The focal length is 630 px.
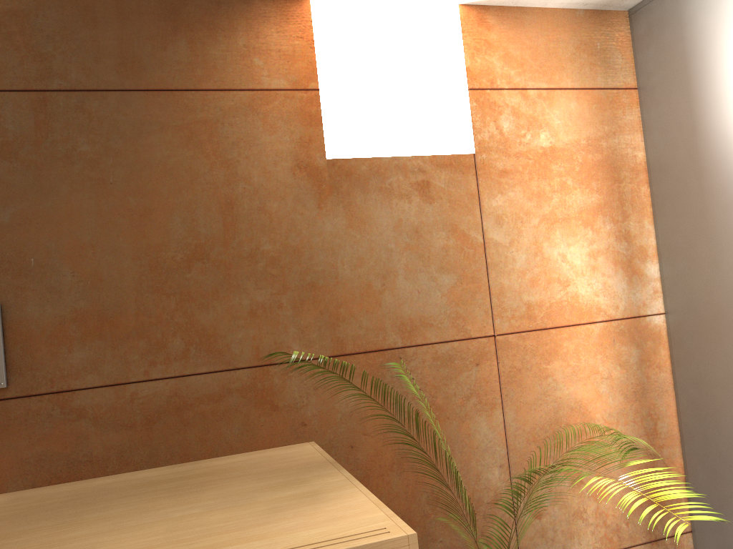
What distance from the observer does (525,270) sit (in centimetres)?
251

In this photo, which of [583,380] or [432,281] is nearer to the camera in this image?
[432,281]

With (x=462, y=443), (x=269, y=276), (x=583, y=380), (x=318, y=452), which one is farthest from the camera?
(x=583, y=380)

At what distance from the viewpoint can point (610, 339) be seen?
2.61m

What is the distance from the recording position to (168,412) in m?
2.10

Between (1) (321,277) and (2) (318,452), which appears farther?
(1) (321,277)

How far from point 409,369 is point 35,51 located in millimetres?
1662

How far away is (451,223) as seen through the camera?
2436mm

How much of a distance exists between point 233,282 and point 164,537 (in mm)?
964

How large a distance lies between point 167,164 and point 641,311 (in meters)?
1.97

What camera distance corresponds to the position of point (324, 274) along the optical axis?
2.28 metres

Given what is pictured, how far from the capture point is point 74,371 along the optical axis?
202cm

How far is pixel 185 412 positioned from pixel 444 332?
970 millimetres

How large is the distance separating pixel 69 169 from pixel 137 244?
0.32 meters

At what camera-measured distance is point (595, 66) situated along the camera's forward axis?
8.78ft

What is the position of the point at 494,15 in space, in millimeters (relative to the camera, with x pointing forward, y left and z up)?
(2553, -514, 1043)

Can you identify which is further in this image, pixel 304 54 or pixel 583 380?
pixel 583 380

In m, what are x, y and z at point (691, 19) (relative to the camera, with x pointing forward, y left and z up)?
(2.42, -1.24, 0.97)

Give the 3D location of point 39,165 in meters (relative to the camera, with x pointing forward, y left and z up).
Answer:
(2.04, 1.05, 0.35)

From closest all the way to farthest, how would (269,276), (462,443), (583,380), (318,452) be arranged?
(318,452) < (269,276) < (462,443) < (583,380)

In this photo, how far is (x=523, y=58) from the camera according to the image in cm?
258

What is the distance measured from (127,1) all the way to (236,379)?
52.7 inches

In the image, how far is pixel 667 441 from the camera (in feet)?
8.70
